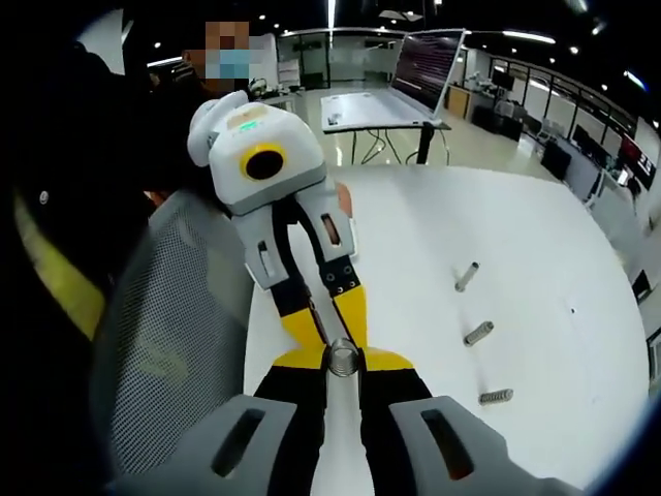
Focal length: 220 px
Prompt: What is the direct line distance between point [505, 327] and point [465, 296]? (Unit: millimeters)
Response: 86 mm

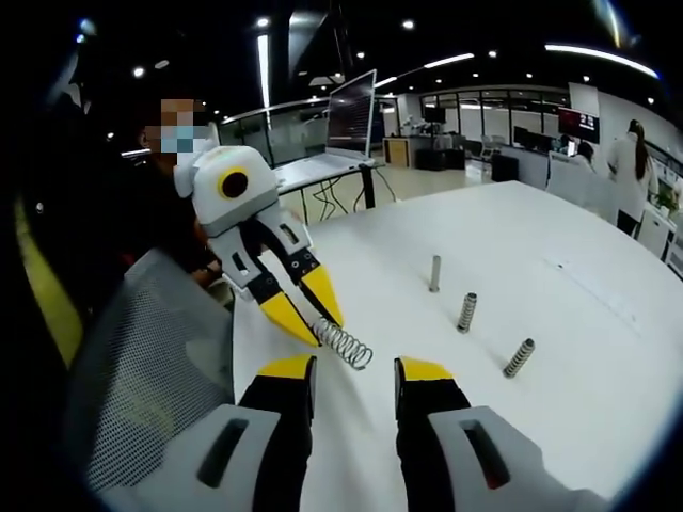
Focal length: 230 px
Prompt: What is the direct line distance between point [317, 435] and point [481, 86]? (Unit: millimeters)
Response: 6888 mm

